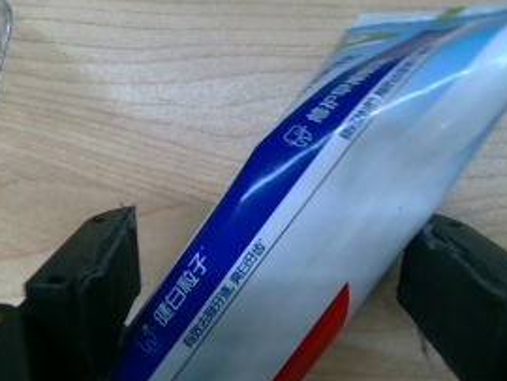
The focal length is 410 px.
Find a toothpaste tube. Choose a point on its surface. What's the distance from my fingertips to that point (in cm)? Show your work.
Where the fingertips would meet: pixel (270, 245), depth ≈ 11.2 cm
Toothpaste tube: pixel (348, 177), depth ≈ 8.0 cm
Ahead = object depth - fingertip depth = 8.0 - 11.2 = -3.2 cm
Right of the fingertips ≈ 1.3 cm
Down from the fingertips ≈ -1.5 cm
Total distance = sqrt(ahead^2 + right^2 + down^2) = sqrt((-3.2)^2 + 1.3^2 + (-1.5)^2) = 3.8 cm
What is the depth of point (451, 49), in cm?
8.0
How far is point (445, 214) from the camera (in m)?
0.11
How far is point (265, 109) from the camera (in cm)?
12.1
